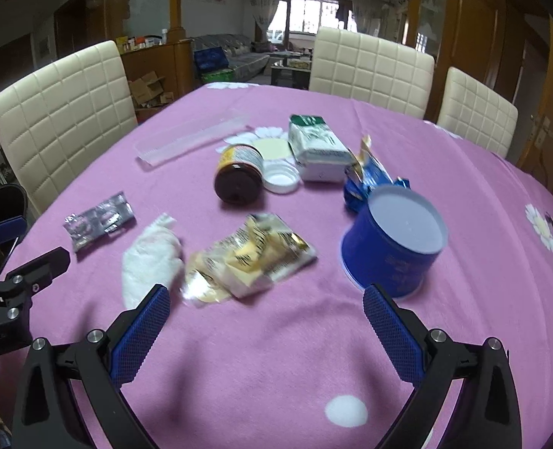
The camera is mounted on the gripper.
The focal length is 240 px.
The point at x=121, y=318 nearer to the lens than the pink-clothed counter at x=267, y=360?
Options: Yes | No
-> Yes
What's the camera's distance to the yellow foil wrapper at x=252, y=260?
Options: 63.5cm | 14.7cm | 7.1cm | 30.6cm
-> 14.7cm
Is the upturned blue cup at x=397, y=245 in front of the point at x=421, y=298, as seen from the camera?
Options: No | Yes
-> Yes
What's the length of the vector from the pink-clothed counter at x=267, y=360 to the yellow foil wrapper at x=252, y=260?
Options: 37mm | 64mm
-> 64mm
